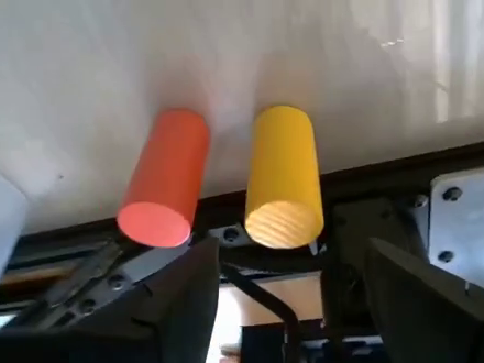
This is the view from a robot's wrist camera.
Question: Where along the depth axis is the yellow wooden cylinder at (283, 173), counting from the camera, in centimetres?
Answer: 13.7 centimetres

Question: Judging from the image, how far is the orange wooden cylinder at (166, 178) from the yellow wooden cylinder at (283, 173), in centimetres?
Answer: 4.7 centimetres

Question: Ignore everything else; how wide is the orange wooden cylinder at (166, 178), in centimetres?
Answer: 2.8 centimetres

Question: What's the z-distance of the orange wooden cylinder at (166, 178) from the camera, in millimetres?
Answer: 143 millimetres

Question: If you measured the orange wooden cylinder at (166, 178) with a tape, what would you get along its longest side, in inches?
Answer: 2.6 inches

